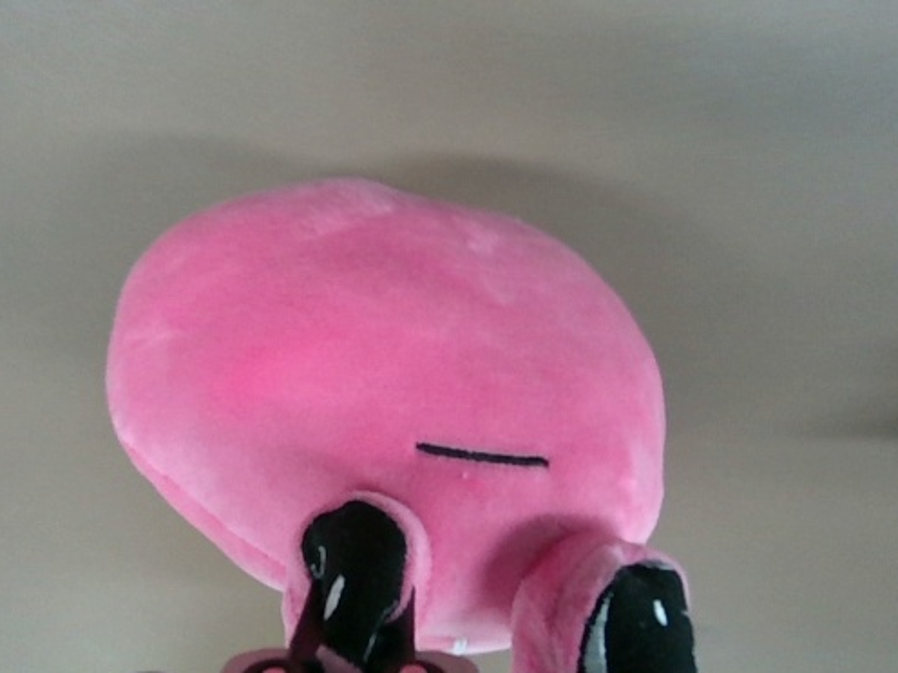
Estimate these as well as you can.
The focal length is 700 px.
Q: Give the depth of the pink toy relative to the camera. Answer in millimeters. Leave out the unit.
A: 179
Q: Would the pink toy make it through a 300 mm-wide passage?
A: yes
